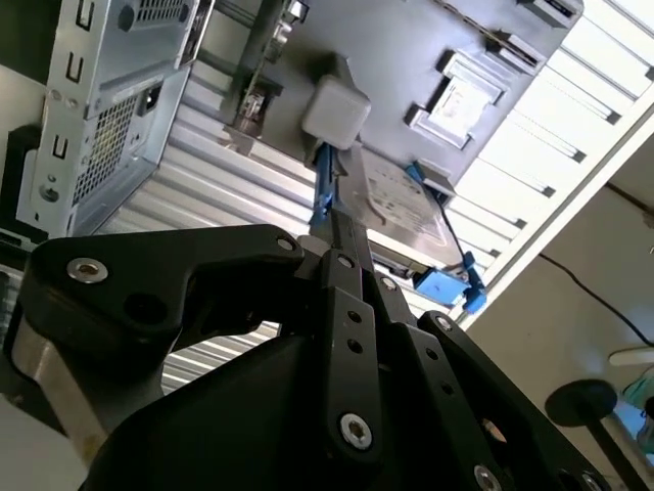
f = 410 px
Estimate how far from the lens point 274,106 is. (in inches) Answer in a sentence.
The camera sees point 274,106 at a depth of 13.1 in.
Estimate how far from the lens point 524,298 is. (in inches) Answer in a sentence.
The camera sees point 524,298 at a depth of 59.7 in.
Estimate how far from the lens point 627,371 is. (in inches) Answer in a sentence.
The camera sees point 627,371 at a depth of 69.6 in.
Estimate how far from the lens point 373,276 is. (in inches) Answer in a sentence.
The camera sees point 373,276 at a depth of 5.0 in.
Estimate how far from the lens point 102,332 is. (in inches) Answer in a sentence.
The camera sees point 102,332 at a depth of 2.5 in.
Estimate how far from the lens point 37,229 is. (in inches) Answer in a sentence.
The camera sees point 37,229 at a depth of 8.2 in.
